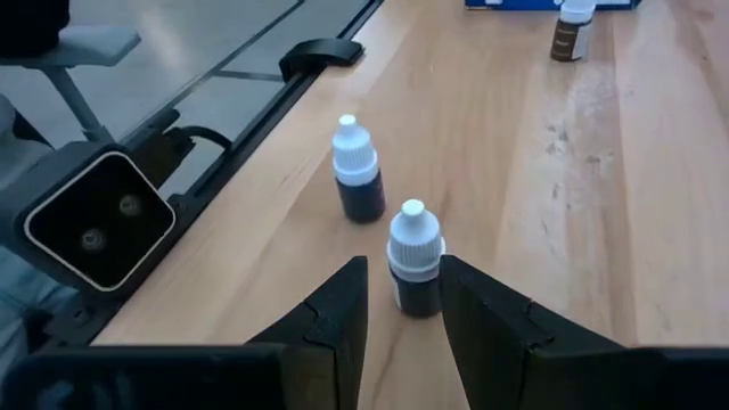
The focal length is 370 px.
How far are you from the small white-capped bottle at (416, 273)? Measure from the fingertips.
0.005 m
